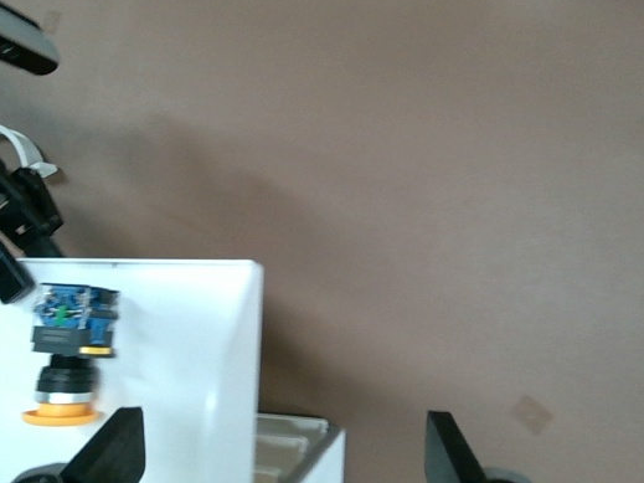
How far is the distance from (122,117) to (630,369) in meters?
0.579

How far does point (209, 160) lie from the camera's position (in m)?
0.524

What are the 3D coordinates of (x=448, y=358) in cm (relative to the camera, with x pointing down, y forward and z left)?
(10.9, 44.5, -11.8)

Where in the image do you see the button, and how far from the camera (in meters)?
(73,356), 0.272 meters

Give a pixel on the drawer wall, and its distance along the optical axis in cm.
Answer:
(231, 370), 25.3 cm

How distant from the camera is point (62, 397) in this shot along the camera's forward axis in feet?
0.855

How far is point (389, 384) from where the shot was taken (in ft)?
1.490

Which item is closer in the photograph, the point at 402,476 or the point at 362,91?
the point at 402,476

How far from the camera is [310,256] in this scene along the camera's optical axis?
486mm

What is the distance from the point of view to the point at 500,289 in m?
0.442

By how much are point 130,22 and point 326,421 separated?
0.504m

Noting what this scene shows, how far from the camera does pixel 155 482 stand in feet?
0.902

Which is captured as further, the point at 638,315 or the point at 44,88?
the point at 44,88

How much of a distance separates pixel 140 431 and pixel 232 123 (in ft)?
1.383

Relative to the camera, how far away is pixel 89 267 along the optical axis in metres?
0.301

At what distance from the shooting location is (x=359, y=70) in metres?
0.499

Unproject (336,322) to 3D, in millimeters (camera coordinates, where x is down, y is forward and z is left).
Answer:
(79, 472, -15)
